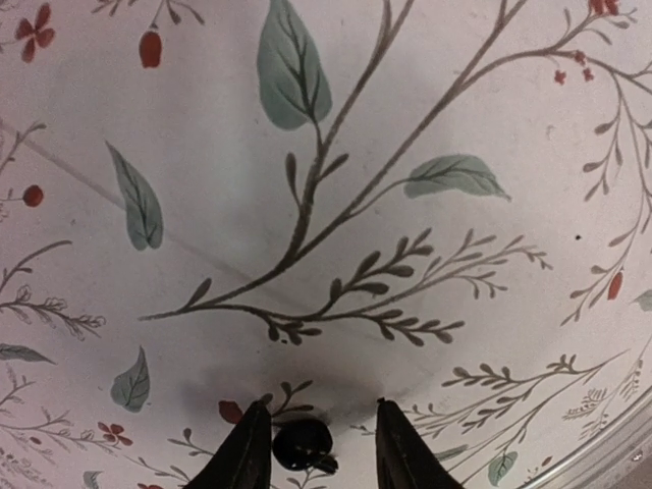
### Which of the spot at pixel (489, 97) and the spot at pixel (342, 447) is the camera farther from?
the spot at pixel (342, 447)

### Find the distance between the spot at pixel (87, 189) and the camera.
69 mm

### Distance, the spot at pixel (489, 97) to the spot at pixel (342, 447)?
113 mm

